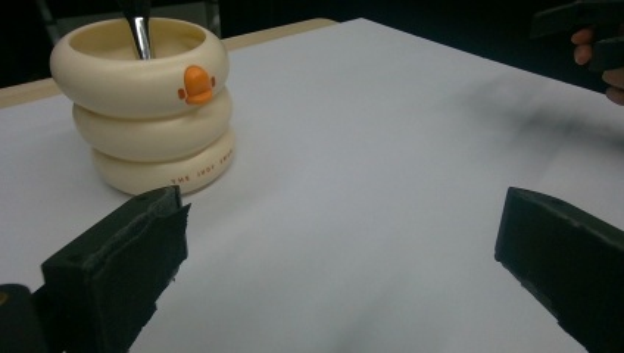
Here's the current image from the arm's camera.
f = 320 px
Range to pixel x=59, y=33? About 135.7 cm
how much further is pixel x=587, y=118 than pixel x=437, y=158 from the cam About 9.1 cm
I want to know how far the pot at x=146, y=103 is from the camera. About 18.0 cm
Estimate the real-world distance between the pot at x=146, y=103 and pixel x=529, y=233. About 18.8 cm
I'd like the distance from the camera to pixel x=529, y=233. About 7.9 cm
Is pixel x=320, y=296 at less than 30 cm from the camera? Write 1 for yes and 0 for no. 1
